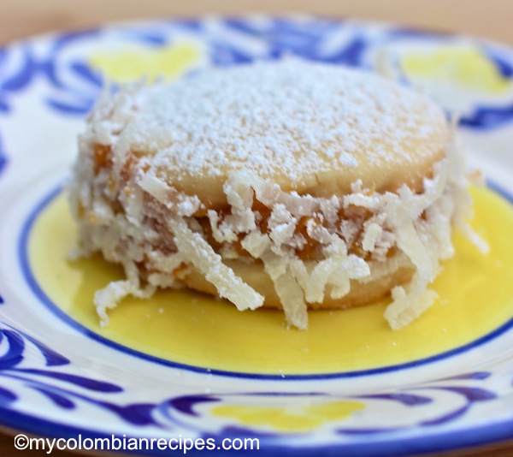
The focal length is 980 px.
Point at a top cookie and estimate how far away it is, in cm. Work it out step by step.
Pixel: (280, 128)
Opposite edges: (96, 128), (447, 131)
Apparent size = √((447 - 96)² + (131 - 128)²) = 351 px
Physical size ≈ 5.6 cm
Distance = focal length · physical size / apparent size = 980 · 5.6 / 351 = 15.6 cm
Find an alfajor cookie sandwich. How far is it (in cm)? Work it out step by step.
Pixel: (272, 190)
Opposite edges: (73, 180), (467, 197)
Apparent size = √((467 - 73)² + (197 - 180)²) = 394 px
Physical size ≈ 6.1 cm
Distance = focal length · physical size / apparent size = 980 · 6.1 / 394 = 15.2 cm
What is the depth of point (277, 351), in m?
0.14
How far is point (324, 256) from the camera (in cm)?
14.6
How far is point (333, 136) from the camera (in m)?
0.15
